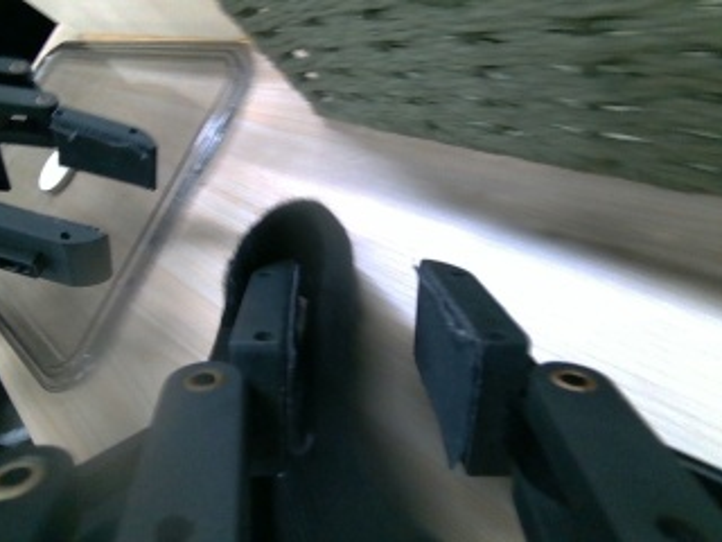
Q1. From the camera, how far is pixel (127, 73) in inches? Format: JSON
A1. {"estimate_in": 12.6}

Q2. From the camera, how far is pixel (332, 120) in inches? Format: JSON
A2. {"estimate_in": 8.0}

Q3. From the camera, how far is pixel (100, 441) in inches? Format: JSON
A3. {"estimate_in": 8.0}

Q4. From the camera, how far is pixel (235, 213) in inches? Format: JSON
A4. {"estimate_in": 8.4}

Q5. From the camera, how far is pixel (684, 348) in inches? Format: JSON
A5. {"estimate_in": 4.7}

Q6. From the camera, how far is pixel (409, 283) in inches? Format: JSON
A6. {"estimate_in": 6.3}

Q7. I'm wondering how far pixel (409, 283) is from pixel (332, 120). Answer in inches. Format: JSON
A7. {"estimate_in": 3.3}

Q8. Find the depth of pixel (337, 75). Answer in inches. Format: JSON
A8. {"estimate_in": 6.6}

